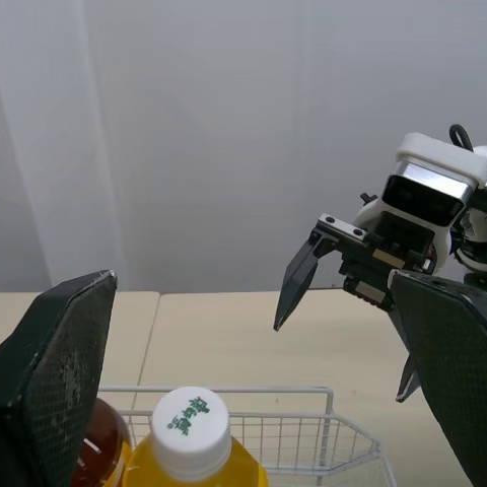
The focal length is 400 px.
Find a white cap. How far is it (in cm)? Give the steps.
Position in the image: (190, 433)
Endpoints: (151, 434), (229, 434)
Apparent size = 229 − 151 = 78 px
Physical size ≈ 2.7 cm
Depth = focal length × physical size / apparent size = 400 × 2.7 / 78 = 13.8 cm
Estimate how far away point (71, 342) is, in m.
0.072
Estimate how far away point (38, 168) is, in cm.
79.1
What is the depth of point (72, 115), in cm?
88.3
